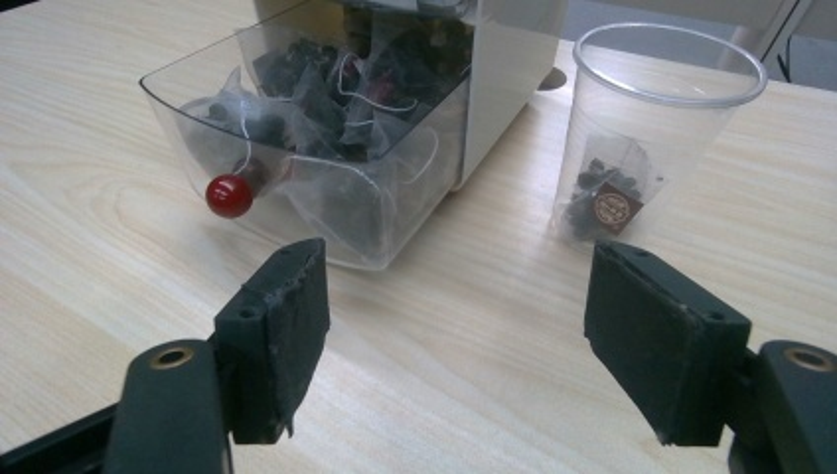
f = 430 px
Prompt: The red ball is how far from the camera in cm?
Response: 16.4 cm or so.

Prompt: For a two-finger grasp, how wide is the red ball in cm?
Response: That'd be about 1.6 cm.

